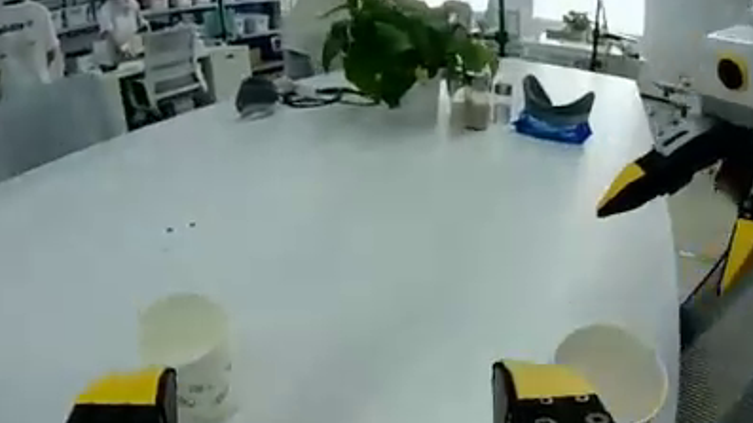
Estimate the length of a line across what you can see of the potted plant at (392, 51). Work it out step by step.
Real span: about 31.7 cm
Endpoints: (331, 30), (469, 79)
Span in the image = sqrt((469 - 331)^2 + (79 - 30)^2) = 146 px
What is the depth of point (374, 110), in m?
1.01
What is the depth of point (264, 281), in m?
0.42
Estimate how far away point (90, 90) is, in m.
0.91
